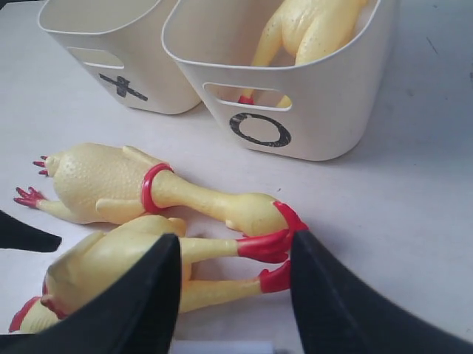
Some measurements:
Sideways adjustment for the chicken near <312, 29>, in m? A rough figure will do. Something like 0.08 m right.
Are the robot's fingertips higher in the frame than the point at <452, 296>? Yes.
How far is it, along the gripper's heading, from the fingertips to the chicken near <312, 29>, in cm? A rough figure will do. Roughly 26 cm.
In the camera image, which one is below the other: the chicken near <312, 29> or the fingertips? The fingertips appear below the chicken near <312, 29> in the camera image.
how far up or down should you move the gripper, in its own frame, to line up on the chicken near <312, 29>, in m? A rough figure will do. Move 0.07 m up.
